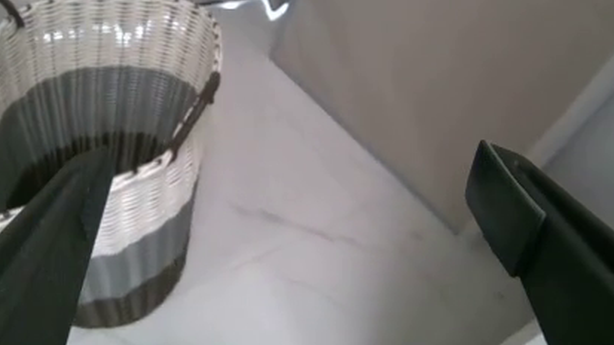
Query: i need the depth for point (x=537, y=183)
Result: Point (x=537, y=183) sits about 17.1 centimeters away.
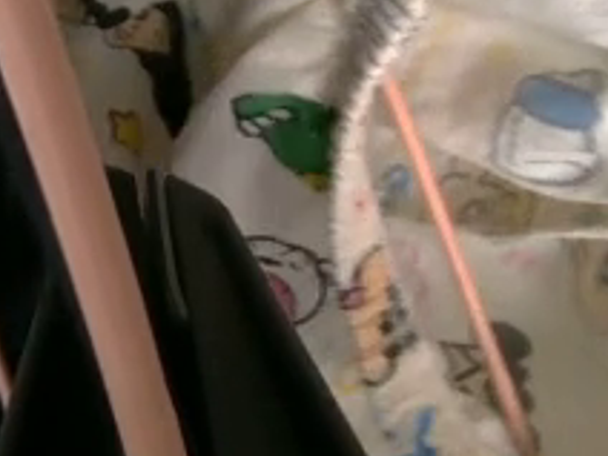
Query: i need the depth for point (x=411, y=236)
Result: Point (x=411, y=236) sits about 24.7 centimeters away.
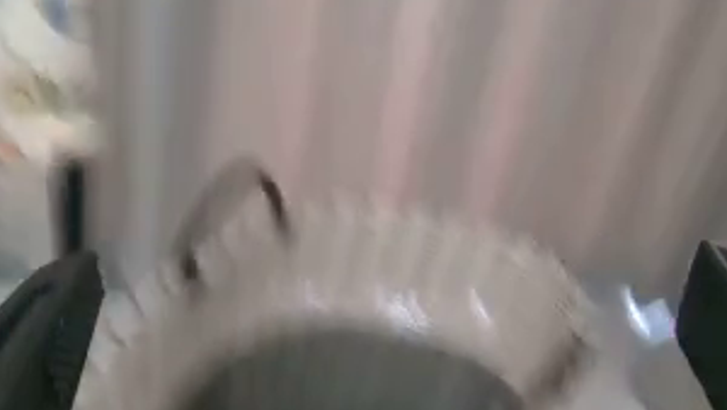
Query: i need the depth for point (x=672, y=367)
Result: Point (x=672, y=367) sits about 137.2 centimeters away.
